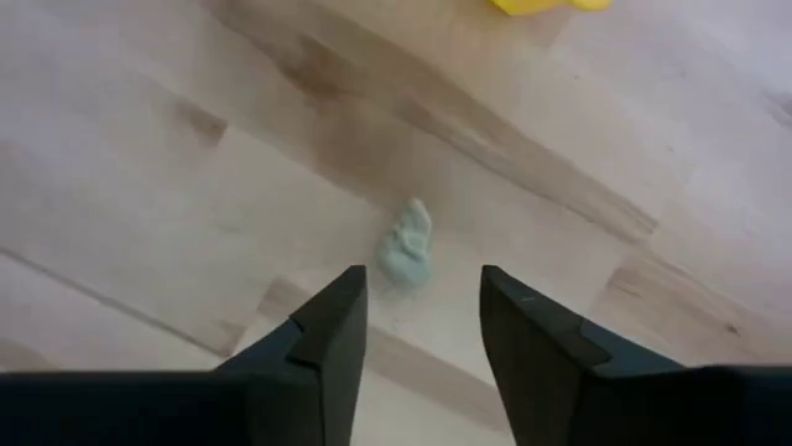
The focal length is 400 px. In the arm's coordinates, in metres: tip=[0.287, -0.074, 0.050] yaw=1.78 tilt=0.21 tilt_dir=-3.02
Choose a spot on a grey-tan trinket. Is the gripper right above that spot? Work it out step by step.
Grey-tan trinket: pixel (406, 247)
Going straight down, the gripper lands at: (415, 246)
Gap right in the image ≈ -0.004 m
Gap up in the image ≈ -0.001 m
Image right, in the arm's axes = (cos(yaw), sin(yaw)) = (cos(1.78), sin(1.78)) = (-0.208, 0.978)
Image up, in the arm's axes = (-sin(yaw), cos(yaw)) = (-0.978, -0.208)
Move = gap right · image right + gap up · image up = -0.004 · (-0.208, 0.978) + (-0.001) · (-0.978, -0.208) = (0.002, -0.004) m
New position = tip + move = (0.287, -0.074) + (0.002, -0.004) = (0.289, -0.078) m
Distance to move = √(0.002² + (-0.004)²) = 0.004 m
Lined up (within 0.02 m)? 0.004 < 0.02, so yes
